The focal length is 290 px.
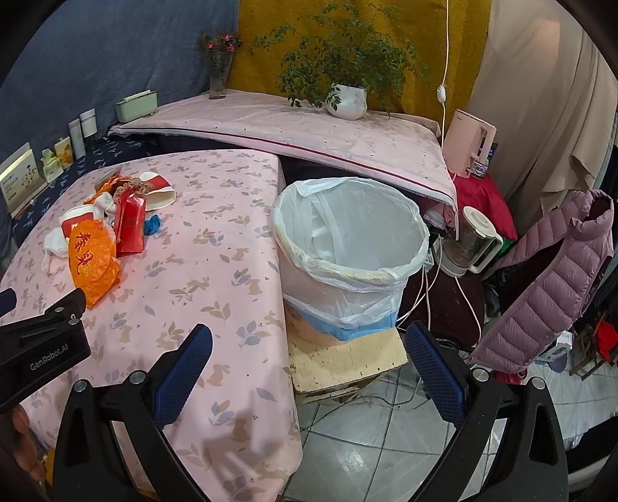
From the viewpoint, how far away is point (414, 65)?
3.098 ft

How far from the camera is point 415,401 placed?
41.65 inches

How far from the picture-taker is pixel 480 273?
1.071m

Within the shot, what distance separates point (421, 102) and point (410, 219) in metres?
1.018

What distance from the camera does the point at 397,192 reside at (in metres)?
0.567

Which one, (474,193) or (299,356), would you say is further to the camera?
(474,193)

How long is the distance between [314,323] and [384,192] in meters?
0.326

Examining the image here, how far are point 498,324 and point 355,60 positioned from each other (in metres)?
1.167

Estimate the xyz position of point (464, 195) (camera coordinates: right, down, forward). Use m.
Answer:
(0.610, -0.295, 1.027)

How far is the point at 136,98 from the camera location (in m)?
1.011

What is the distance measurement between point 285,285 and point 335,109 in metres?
0.857

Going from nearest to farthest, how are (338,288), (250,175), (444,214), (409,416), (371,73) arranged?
(338,288) → (250,175) → (444,214) → (371,73) → (409,416)

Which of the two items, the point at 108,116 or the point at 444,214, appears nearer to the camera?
the point at 444,214

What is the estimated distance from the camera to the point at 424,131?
111.4 cm

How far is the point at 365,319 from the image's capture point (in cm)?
42.0

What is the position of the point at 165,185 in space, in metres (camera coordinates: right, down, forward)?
(-0.271, -0.148, 0.448)

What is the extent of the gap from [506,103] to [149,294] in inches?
68.37

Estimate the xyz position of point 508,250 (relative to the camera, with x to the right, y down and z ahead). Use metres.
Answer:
(0.893, -0.080, 1.105)

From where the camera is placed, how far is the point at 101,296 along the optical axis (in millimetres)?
285

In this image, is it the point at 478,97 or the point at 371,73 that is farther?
the point at 478,97

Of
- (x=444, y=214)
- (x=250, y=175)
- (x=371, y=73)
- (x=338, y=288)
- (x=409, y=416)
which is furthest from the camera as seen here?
(x=409, y=416)

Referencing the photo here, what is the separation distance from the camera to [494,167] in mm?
1372

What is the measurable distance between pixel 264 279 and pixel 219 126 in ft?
1.966
